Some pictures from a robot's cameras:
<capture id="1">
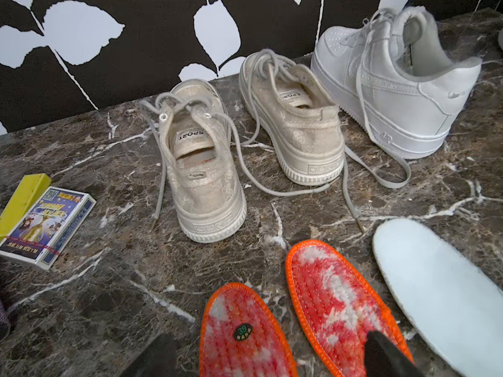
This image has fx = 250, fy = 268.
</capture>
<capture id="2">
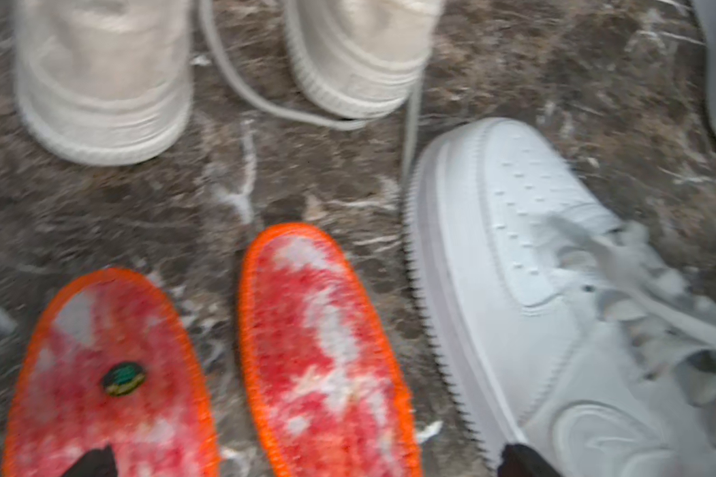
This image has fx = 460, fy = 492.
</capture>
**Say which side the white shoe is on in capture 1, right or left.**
right

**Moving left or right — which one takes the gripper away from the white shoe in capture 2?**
left

